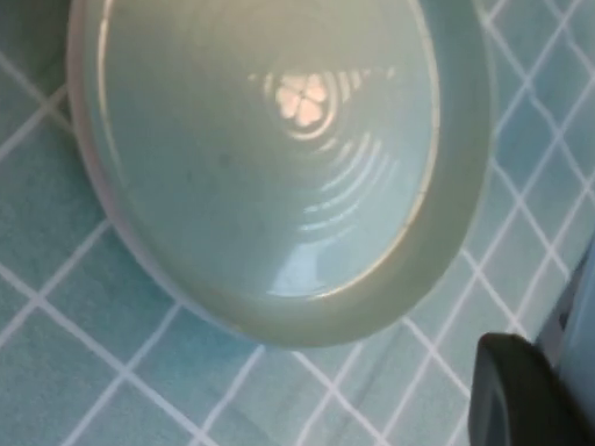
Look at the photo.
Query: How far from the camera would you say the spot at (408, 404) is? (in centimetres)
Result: Approx. 37.1 centimetres.
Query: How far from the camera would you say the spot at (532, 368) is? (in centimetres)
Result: Approx. 10.0 centimetres.
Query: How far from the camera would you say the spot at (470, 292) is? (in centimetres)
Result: Approx. 39.9 centimetres.
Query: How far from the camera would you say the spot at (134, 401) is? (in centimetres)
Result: Approx. 27.2 centimetres.
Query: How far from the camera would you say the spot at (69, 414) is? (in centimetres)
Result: Approx. 25.6 centimetres.
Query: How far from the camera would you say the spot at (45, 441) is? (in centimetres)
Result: Approx. 25.2 centimetres.
